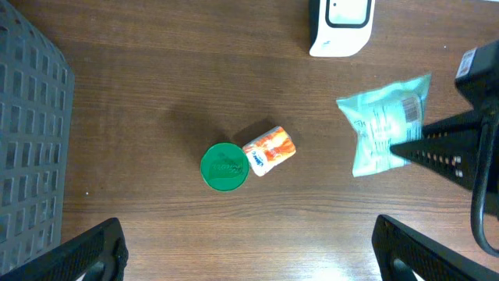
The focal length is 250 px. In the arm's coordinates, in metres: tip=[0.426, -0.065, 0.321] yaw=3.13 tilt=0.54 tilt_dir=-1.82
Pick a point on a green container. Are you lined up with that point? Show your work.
Green container: at (224, 161)
Spot straight below the gripper: (223, 178)
Gap right in the image ~ 0.000 m
Gap up in the image ~ 0.023 m
Image right, in the arm's axes = (cos(yaw), sin(yaw)) = (cos(3.13), sin(3.13)) = (-1.000, 0.012)
Image up, in the arm's axes = (-sin(yaw), cos(yaw)) = (-0.012, -1.000)
Move = gap right * image right + gap up * image up = 0.000 * (-1.000, 0.012) + 0.023 * (-0.012, -1.000) = (0.000, -0.023) m
Target = tip + move = (0.426, -0.065) + (0.000, -0.023) = (0.426, -0.088) m
Length of the move = sqrt(0.000**2 + (-0.023)**2) = 0.023 m
Lined up (within 0.02 m)? 0.023 >= 0.02, so no
